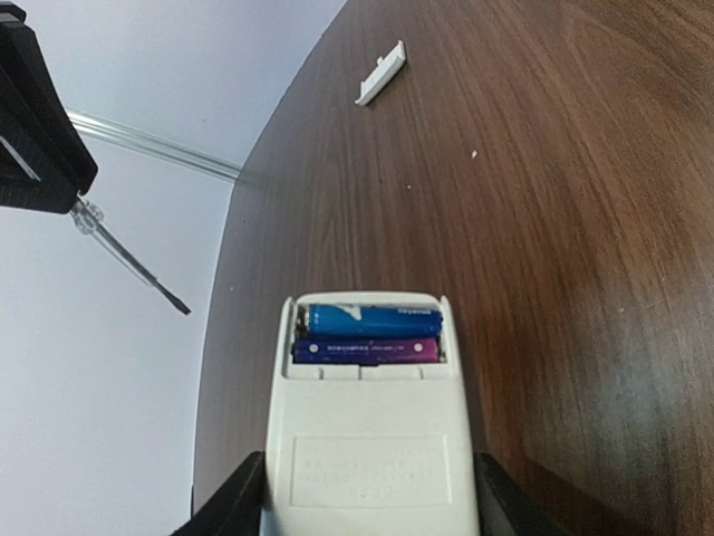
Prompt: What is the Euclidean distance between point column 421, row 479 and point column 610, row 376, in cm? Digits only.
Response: 5.4

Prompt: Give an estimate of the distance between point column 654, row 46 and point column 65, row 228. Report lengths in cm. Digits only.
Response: 78.0

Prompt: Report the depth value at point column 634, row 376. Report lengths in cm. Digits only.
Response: 7.3

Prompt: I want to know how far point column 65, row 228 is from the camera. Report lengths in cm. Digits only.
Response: 52.7

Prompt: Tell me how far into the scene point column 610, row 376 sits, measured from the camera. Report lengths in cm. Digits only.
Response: 7.9

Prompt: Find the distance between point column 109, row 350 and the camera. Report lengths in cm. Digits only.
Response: 50.7

